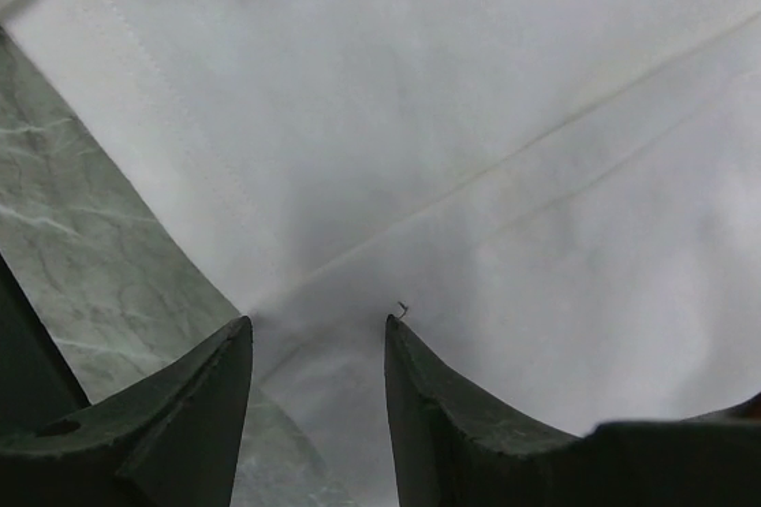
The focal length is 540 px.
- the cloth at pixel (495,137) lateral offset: Right 45 millimeters.
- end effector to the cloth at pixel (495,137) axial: 29 millimeters.
